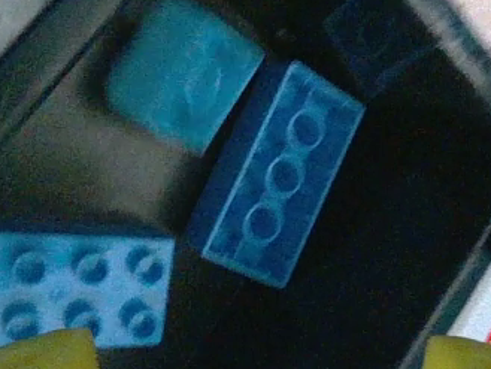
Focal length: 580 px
Which horizontal direction does the blue lego at pixel 275,169 take toward the blue brick at pixel 0,289 in this image, right or left?
Options: right | left
Answer: left
Advancing 6.8 inches: do the gripper fingertips stop short of the blue lego at pixel 275,169?
Options: Yes | No
Answer: No
